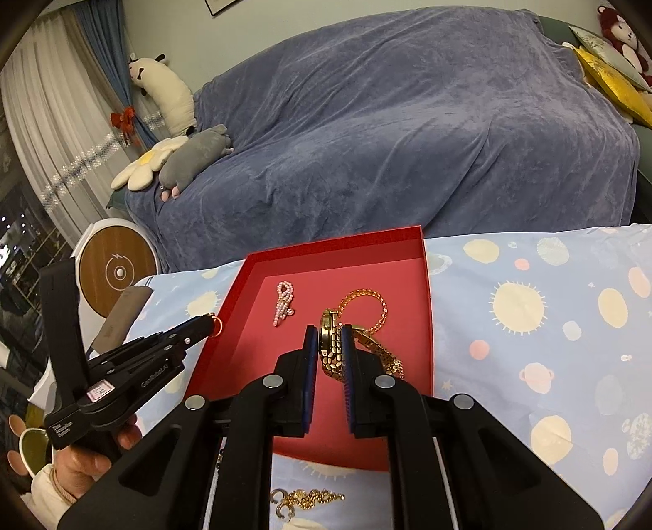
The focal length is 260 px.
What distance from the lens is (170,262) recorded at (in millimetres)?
1169

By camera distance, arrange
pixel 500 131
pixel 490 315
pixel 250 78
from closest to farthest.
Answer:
1. pixel 490 315
2. pixel 500 131
3. pixel 250 78

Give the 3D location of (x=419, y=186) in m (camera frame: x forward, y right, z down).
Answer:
(0.653, 0.260, -0.218)

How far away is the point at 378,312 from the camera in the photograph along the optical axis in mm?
272

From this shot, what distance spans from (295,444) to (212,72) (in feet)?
6.17

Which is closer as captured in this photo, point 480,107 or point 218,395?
point 218,395

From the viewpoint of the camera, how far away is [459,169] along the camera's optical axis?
0.59 metres

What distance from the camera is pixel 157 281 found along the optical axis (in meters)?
0.53

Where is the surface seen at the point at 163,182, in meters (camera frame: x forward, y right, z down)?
(1.017, -0.790, -0.400)

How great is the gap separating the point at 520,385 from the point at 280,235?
842 millimetres

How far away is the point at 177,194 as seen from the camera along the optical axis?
100.9 cm

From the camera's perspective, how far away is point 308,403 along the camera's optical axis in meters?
0.07

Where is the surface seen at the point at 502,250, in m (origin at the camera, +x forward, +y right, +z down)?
(0.265, 0.220, -0.018)

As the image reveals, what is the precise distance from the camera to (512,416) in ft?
0.47

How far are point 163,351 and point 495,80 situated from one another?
1.20m

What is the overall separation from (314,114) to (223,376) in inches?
40.12

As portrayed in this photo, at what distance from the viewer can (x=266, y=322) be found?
32.0cm

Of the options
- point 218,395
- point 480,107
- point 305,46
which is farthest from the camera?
point 305,46

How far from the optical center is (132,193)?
996mm

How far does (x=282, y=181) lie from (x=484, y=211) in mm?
622

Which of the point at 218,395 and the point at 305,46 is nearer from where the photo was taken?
the point at 218,395

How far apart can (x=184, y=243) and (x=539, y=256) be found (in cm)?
123.8

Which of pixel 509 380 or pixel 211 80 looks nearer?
pixel 509 380
